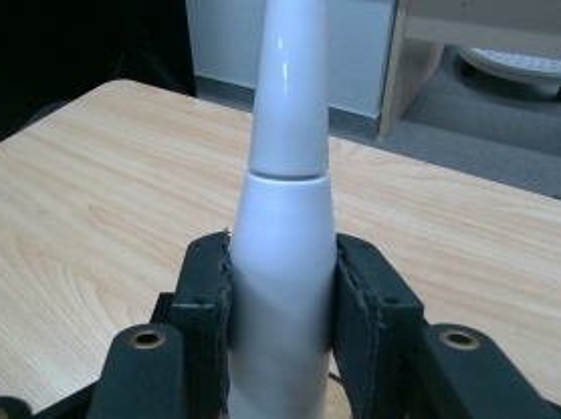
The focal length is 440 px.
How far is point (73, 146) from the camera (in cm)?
42.1
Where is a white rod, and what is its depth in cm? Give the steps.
Location: (281, 242)
Edges: (233, 240), (334, 242)
Size in the image = √((334 - 233)² + (242 - 240)²) = 101 px
Actual size ≈ 2.0 cm
Distance from the camera = focal length · actual size / size in the image = 440 · 2.0 / 101 = 8.7 cm
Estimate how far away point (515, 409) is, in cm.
5.4
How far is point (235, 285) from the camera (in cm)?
9.1
